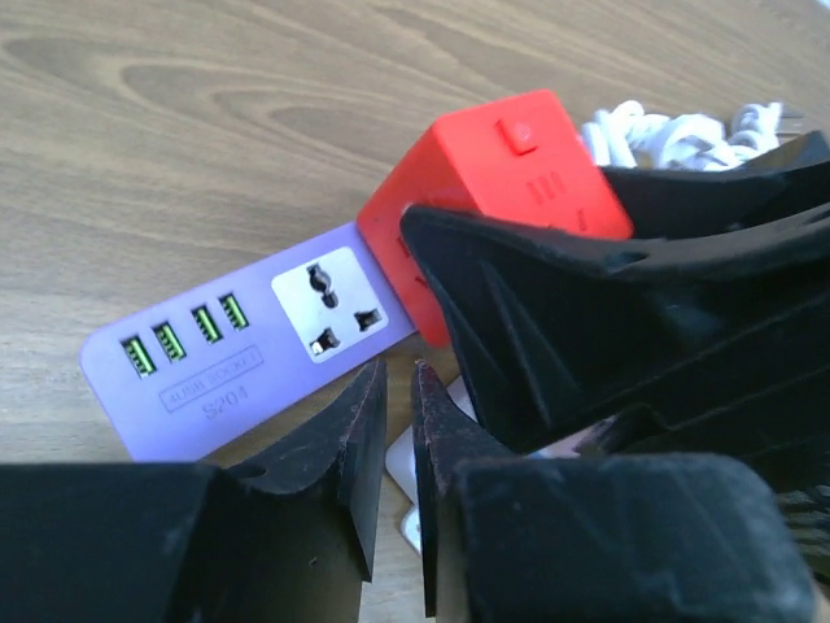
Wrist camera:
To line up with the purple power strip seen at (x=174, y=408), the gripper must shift left.
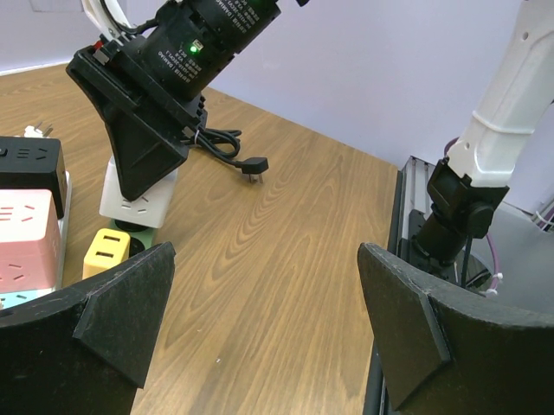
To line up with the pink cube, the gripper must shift left.
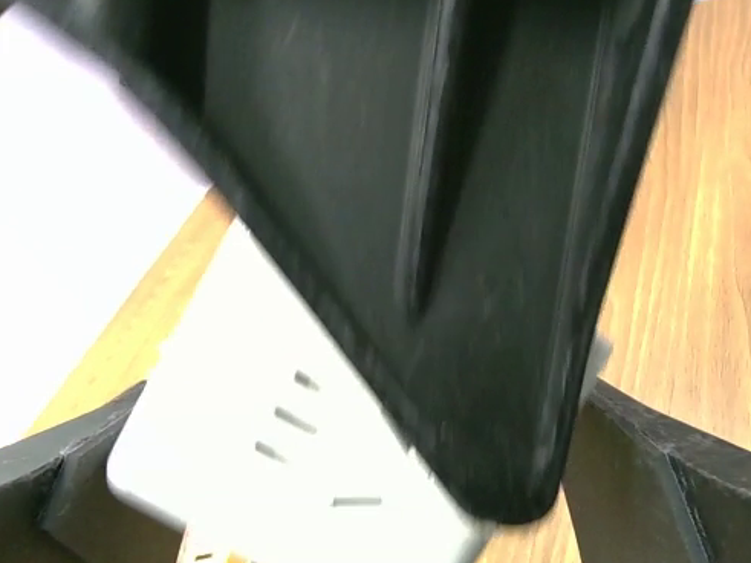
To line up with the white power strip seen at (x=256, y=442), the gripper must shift left.
